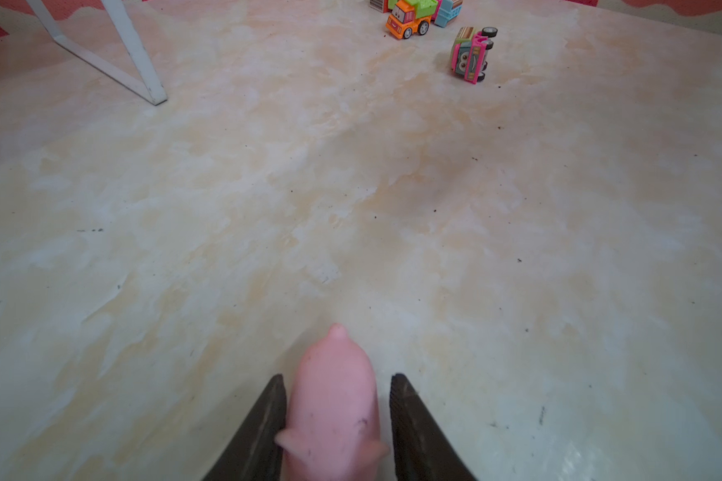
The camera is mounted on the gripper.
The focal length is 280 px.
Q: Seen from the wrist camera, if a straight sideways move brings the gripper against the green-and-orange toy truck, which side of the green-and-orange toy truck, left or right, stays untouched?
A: right
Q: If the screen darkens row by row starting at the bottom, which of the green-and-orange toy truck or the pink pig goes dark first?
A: the pink pig
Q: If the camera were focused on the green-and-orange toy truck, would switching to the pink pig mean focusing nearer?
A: yes
